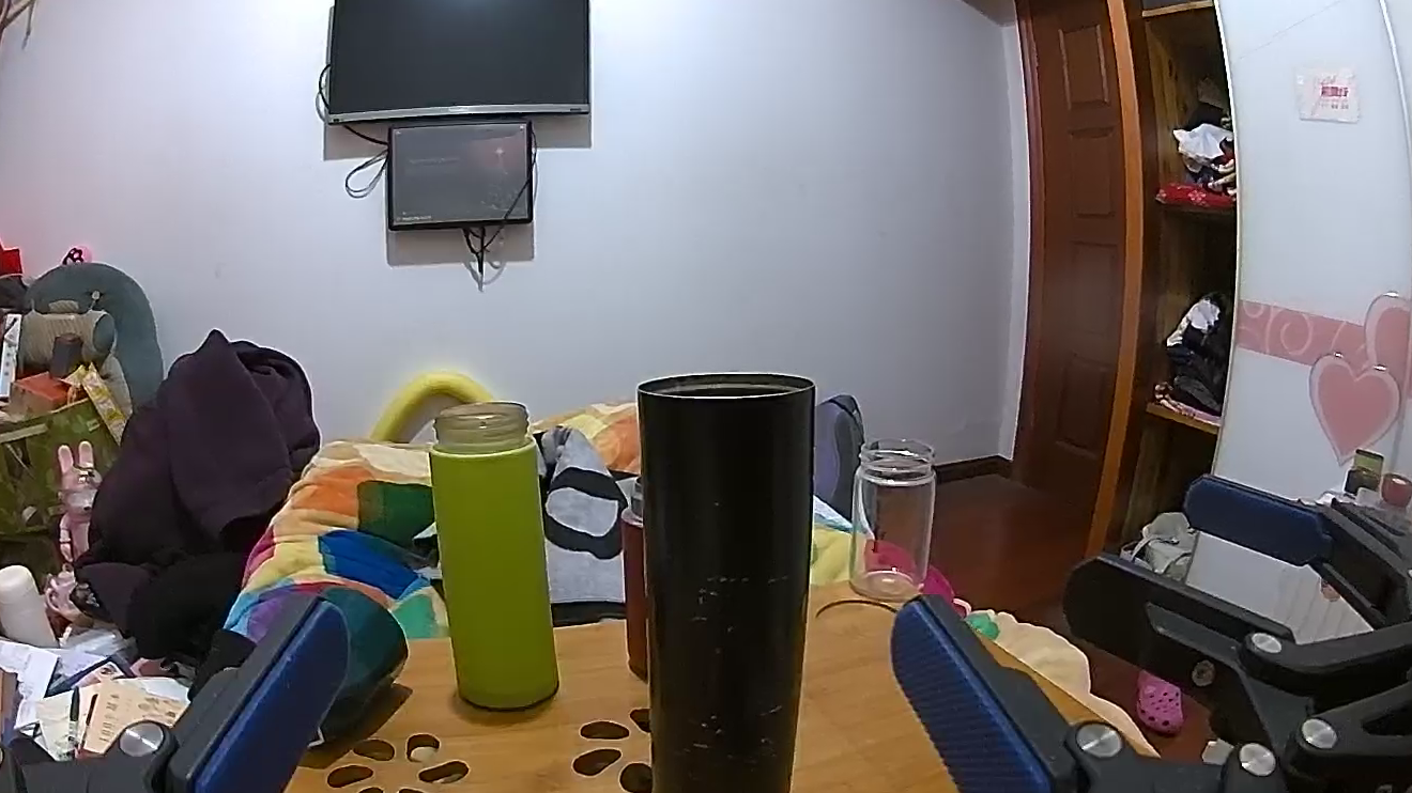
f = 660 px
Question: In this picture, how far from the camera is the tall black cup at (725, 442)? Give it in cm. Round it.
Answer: The distance between the lens and the tall black cup at (725, 442) is 21 cm.

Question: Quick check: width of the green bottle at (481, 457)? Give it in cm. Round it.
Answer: The real width of the green bottle at (481, 457) is roughly 6 cm.

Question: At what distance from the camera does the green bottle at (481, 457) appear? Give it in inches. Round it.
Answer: The range from the camera to the green bottle at (481, 457) is 13 in.

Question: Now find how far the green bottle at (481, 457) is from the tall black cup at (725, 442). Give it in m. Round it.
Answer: The distance from the tall black cup at (725, 442) to the green bottle at (481, 457) is 0.17 m.

